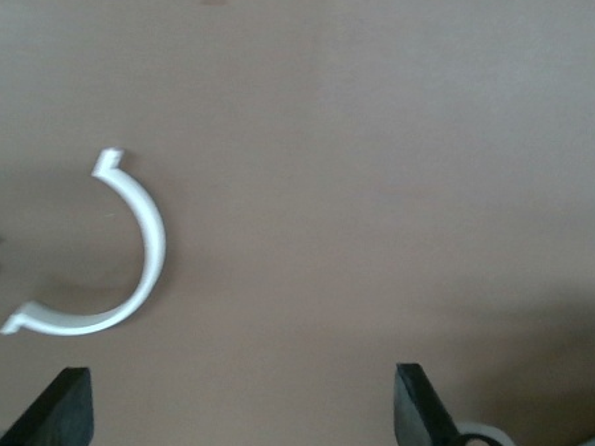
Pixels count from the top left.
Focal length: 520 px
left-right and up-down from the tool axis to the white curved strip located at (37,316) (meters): left: 0.210, down: 0.087
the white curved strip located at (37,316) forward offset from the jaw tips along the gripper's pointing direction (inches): 11.6
